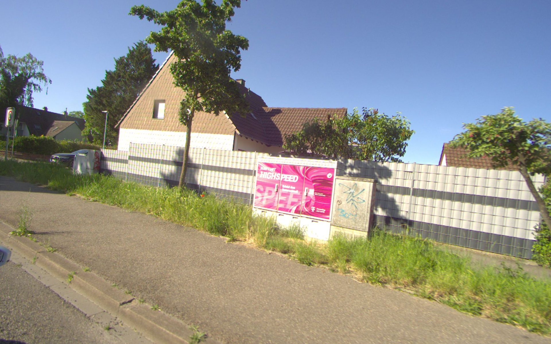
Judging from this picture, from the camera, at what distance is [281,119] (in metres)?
19.7

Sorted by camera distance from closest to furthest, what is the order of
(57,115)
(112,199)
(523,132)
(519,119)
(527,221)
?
(523,132)
(519,119)
(527,221)
(112,199)
(57,115)

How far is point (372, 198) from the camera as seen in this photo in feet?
17.6

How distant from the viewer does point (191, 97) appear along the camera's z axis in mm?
7162

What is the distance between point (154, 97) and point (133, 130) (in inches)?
99.9

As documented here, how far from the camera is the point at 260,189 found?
22.1 ft

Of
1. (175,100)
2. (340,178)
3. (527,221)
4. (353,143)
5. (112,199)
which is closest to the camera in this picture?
(340,178)

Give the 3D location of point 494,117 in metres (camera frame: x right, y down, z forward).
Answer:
(2.96, -0.81, 3.84)

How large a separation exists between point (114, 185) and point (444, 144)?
18949mm

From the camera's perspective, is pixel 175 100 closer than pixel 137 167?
No

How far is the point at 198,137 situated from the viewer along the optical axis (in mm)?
15696

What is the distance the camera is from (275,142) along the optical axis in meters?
17.9

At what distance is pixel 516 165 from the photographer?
3824 mm

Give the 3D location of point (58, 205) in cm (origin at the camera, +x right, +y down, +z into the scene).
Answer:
(-542, 61, 702)

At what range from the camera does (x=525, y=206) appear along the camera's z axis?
612 centimetres

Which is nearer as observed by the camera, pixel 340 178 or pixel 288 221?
pixel 340 178

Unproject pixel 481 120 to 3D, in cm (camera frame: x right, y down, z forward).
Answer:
(294, -82, 407)

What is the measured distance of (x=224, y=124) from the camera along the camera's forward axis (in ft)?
49.3

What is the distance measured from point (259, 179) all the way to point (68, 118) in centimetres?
6638

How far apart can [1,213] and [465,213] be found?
1001cm

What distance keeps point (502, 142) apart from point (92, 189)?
370 inches

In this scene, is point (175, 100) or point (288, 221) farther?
point (175, 100)

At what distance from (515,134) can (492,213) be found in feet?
12.2
